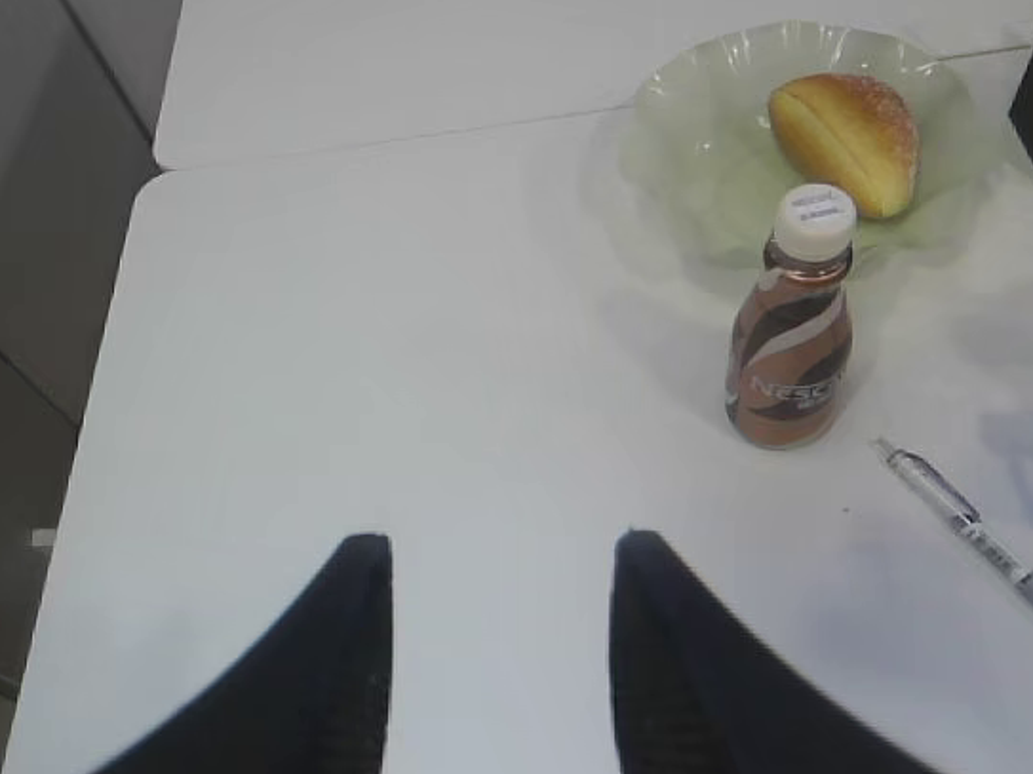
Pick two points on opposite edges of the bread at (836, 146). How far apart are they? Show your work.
Physical size ~ 8.3 cm
Edge pixels: (779, 146), (917, 146)
Apparent size = 917 - 779 = 138 px
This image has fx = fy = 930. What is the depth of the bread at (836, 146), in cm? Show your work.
Distance from the camera = focal length * physical size / apparent size = 930 * 8.3 / 138 = 55.9 cm
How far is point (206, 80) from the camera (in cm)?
78.1
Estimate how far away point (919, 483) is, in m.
0.484
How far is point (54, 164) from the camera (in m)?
1.289
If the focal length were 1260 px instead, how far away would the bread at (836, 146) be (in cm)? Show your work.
Distance from the camera = focal length * physical size / apparent size = 1260 * 8.3 / 138 = 75.8 cm
